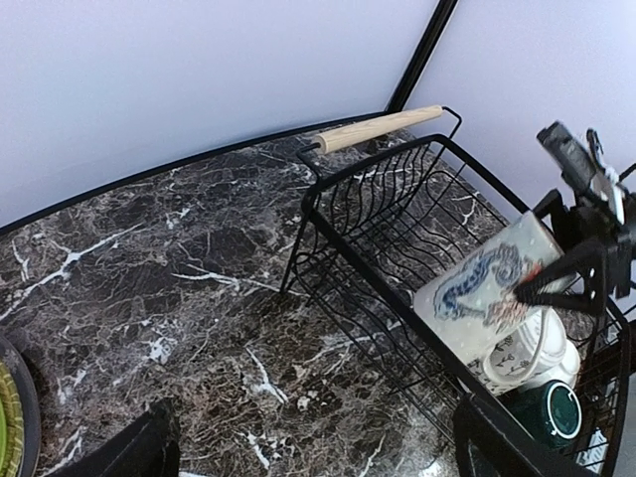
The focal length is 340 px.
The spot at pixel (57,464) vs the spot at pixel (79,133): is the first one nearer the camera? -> Yep
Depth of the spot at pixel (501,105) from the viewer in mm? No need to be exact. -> The spot at pixel (501,105) sits about 650 millimetres away.
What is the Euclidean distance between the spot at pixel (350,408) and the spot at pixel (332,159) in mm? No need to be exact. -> About 424 millimetres, straight-line.
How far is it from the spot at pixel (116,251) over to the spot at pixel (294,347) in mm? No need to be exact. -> Around 241 millimetres.
